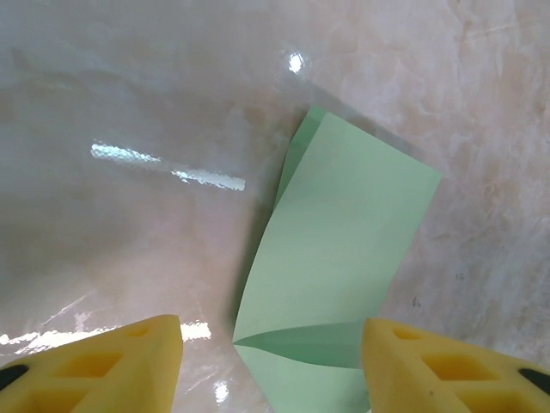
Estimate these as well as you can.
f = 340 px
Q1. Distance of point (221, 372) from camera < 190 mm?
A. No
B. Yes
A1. B

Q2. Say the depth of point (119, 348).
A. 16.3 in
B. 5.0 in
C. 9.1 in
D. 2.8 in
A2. D

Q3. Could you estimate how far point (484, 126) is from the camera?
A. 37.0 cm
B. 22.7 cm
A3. B

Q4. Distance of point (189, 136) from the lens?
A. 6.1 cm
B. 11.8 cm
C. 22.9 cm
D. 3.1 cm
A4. B

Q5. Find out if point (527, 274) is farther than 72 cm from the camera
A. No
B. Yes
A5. A

